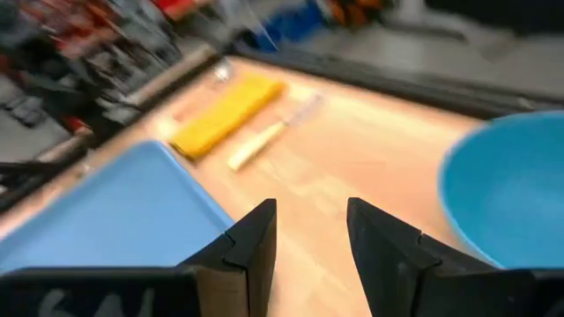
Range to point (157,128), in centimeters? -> 61.8 centimeters.
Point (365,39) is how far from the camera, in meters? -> 2.433 meters.
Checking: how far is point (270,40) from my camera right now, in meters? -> 2.646 meters.
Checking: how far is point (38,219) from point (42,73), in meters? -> 0.262 meters.
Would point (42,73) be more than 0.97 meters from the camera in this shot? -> No.
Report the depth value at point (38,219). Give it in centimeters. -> 50.9 centimeters.
